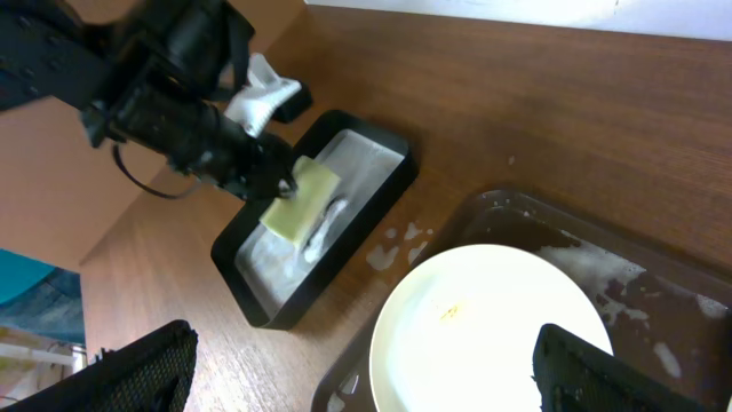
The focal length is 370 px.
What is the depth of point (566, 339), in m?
0.082
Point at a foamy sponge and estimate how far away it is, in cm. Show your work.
Location: (291, 216)
Edges: (279, 235), (323, 166)
Size in the image = √((323 - 279)² + (235 - 166)²) = 82 px
Physical size ≈ 9.9 cm
Depth = focal length × physical size / size in the image = 370 × 9.9 / 82 = 44.7 cm
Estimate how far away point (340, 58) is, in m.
0.682
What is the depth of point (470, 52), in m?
0.508
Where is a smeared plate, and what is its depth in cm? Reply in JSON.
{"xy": [469, 308], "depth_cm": 32.8}
